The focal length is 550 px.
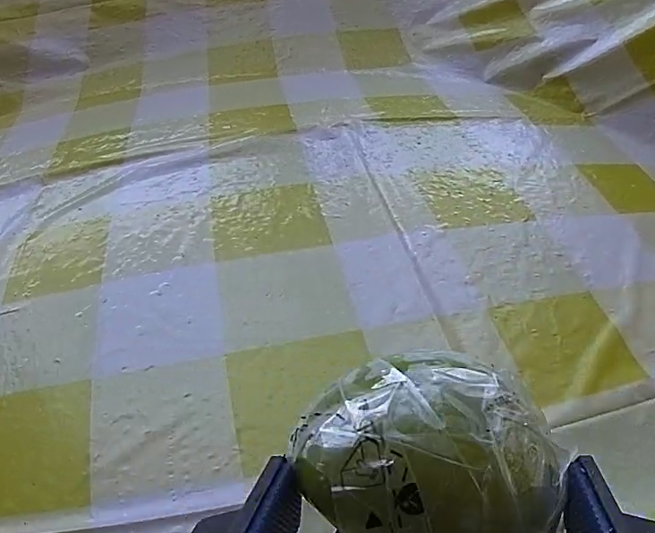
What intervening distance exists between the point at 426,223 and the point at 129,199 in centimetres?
16.6

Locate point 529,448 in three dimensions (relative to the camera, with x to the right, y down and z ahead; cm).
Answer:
(3.8, 3.4, 9.5)

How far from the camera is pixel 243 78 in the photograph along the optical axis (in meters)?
0.424

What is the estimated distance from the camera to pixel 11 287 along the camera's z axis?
0.250m

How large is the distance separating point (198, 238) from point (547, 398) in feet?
0.586

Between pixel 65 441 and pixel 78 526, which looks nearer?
pixel 78 526

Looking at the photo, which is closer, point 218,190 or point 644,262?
point 644,262

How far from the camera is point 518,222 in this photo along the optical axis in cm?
28.0

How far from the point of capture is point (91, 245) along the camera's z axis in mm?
270

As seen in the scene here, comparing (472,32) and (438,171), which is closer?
(438,171)

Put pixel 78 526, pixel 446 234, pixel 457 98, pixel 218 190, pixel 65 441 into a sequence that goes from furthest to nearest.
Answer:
pixel 457 98
pixel 218 190
pixel 446 234
pixel 65 441
pixel 78 526

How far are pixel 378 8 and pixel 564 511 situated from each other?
1.577 feet

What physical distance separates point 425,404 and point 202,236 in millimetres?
197

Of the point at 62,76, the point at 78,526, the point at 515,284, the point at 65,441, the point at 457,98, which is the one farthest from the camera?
the point at 62,76

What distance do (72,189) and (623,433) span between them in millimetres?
319

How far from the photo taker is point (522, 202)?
29.4 cm

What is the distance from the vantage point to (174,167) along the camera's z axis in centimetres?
32.2

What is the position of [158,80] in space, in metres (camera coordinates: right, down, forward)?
(-0.143, -0.154, 0.426)

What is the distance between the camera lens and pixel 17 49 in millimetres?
432

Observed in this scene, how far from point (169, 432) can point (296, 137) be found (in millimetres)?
212

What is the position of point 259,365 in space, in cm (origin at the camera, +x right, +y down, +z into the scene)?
(-2.7, 3.8, 21.1)

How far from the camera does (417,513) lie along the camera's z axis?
0.291ft

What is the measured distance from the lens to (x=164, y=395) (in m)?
0.202
